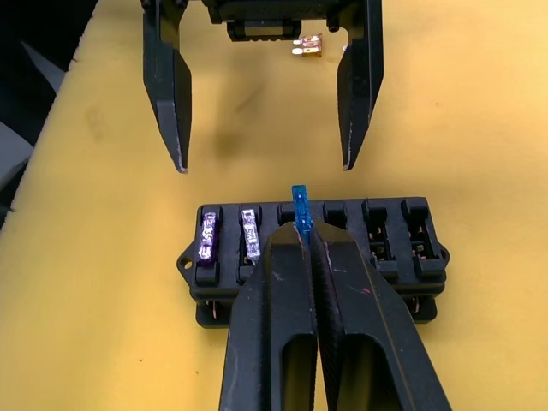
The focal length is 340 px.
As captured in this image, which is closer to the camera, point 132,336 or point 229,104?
point 132,336

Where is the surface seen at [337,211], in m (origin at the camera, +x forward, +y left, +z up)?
(0.125, -0.024, -0.002)

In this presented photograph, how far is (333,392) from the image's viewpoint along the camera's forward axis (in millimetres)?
66

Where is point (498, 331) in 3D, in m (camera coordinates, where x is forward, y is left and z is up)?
(0.127, -0.086, -0.048)

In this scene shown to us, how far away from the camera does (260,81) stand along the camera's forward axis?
0.20 meters

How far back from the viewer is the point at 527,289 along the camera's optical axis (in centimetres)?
13.4

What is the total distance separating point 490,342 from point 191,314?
0.12 meters

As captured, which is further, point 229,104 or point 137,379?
point 229,104

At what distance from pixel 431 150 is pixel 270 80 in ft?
0.33

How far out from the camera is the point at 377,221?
12.4cm

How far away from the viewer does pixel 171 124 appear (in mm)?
140

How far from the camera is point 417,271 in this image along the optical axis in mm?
112

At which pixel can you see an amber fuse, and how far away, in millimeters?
[306, 50], 205 millimeters

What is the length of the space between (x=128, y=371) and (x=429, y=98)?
19.6cm

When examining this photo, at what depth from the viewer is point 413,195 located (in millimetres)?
157

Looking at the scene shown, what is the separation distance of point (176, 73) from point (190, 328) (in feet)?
0.35

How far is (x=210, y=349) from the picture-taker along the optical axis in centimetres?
13.2
